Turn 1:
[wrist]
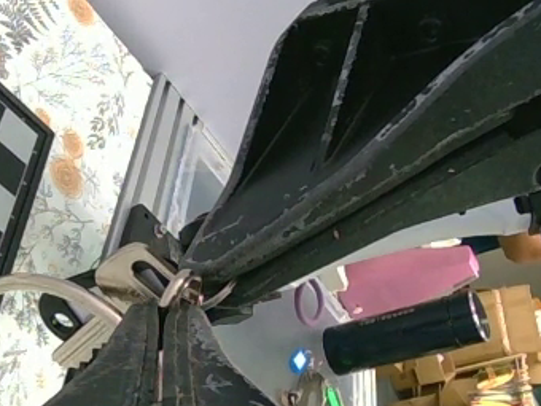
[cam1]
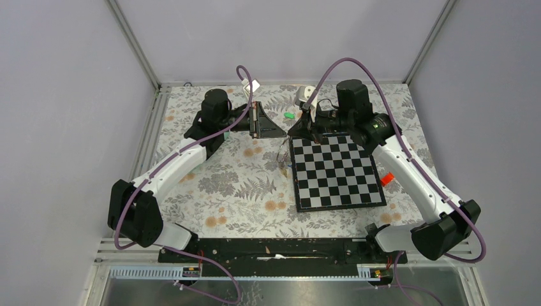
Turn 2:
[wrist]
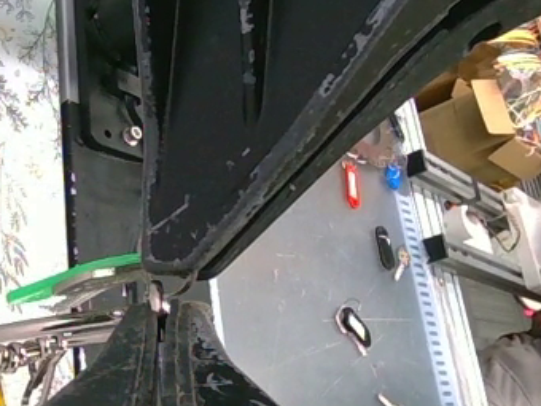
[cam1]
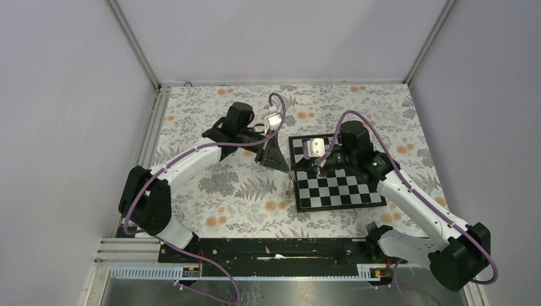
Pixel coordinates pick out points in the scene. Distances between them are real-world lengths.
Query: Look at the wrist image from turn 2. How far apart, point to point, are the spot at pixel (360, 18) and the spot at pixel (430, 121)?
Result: About 125 inches, straight-line.
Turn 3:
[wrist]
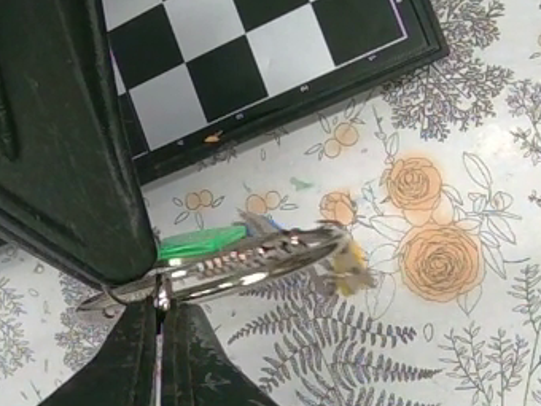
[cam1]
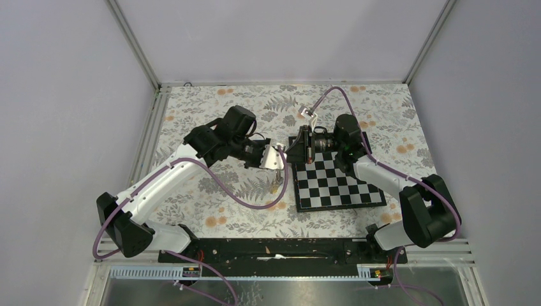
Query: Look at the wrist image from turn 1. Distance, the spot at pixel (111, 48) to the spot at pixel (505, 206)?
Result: Straight line: 18 inches.
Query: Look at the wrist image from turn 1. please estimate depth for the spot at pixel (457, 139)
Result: Close to 6 inches.
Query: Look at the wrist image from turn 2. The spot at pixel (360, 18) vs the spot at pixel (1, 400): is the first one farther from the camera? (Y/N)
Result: N
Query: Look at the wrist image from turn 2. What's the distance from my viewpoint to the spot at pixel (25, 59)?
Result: It's about 17 inches away.
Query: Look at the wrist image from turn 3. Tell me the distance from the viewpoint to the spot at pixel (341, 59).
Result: I'd estimate 14 inches.
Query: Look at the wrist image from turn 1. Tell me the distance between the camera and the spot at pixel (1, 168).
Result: Roughly 20 inches from the viewpoint.
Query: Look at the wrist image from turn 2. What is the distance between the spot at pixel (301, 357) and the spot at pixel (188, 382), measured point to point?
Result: They're about 19 inches apart.
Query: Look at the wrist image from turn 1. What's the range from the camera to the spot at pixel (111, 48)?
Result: About 29 inches from the camera.
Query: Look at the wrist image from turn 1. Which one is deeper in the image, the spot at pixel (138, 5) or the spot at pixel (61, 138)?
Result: That would be the spot at pixel (138, 5).
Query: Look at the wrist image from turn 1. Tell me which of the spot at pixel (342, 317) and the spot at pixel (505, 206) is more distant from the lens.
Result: The spot at pixel (342, 317), it's more distant.
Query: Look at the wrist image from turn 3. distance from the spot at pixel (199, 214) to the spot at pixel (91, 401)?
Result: It comes to 12 inches.
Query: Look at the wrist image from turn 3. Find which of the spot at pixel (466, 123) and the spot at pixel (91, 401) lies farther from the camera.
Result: It would be the spot at pixel (466, 123).
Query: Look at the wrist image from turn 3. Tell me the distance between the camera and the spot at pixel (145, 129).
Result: 15 inches.
